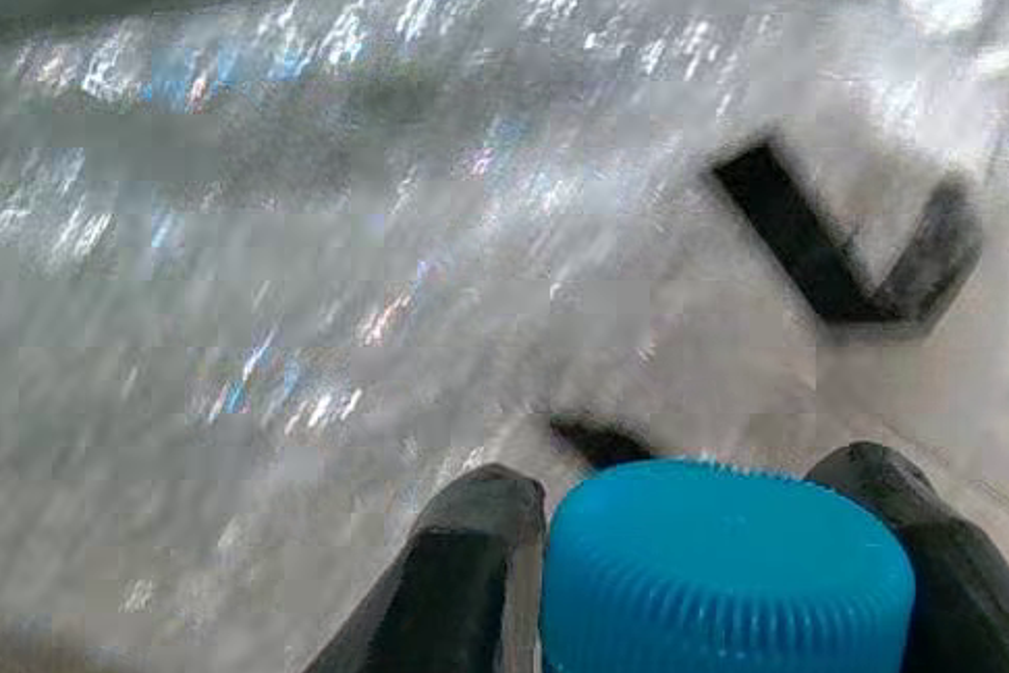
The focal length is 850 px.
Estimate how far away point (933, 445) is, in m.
0.667
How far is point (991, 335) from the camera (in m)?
0.616
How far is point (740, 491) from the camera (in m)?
0.078
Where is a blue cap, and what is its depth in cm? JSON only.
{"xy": [727, 615], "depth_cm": 6.1}
